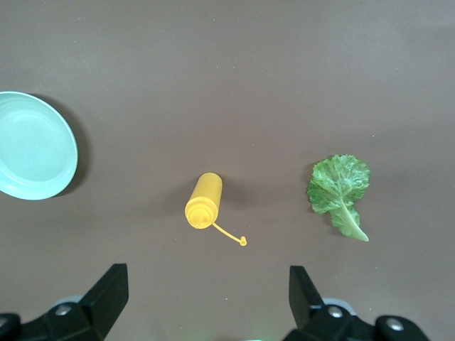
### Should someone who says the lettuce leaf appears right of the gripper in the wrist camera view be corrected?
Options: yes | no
no

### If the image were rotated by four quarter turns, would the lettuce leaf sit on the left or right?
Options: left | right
right

